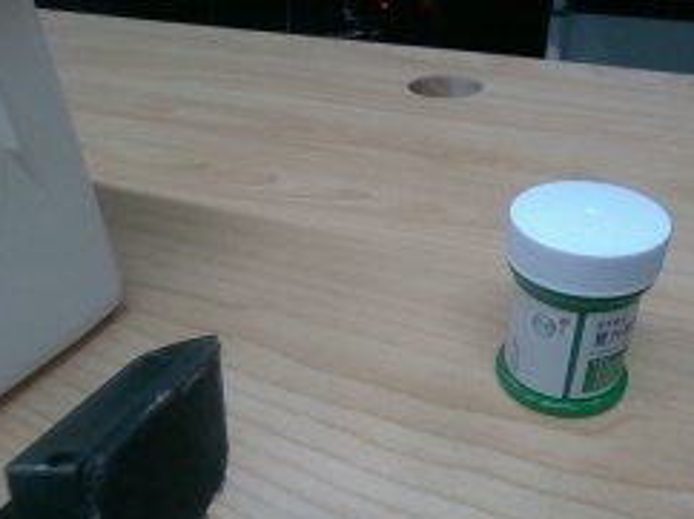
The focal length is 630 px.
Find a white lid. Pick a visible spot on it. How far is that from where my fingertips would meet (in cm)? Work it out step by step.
Where the fingertips would meet: pixel (461, 380), depth ≈ 11.2 cm
White lid: pixel (589, 227), depth ≈ 15.3 cm
Ahead = object depth - fingertip depth = 15.3 - 11.2 = 4.1 cm
Right of the fingertips ≈ 3.5 cm
Down from the fingertips ≈ -3.5 cm
Straight-line distance = √(ahead² + right² + down²) = √(4.1² + 3.5² + (-3.5)²) = 6.4 cm
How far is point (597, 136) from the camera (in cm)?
34.3
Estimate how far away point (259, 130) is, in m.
0.351
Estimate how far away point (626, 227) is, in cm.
15.3
